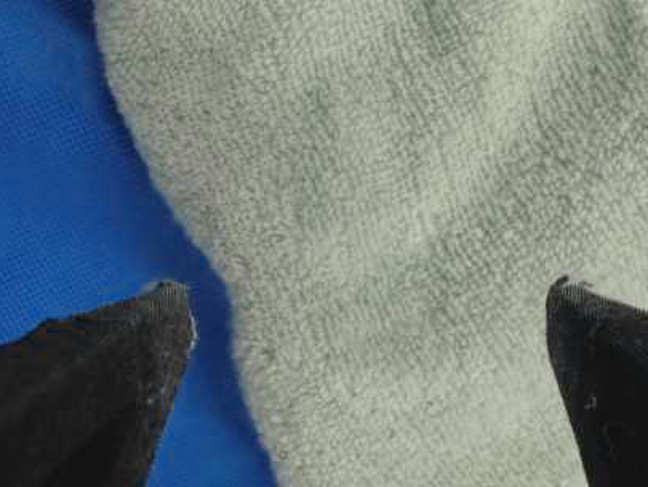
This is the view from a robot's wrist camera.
Of the point at 591,380 and the point at 304,209, the more distant from the viewpoint is the point at 304,209.
Of the point at 29,482 and the point at 88,253, the one nearer the lens is the point at 29,482.
The camera sees the point at 493,207 at a depth of 22cm.
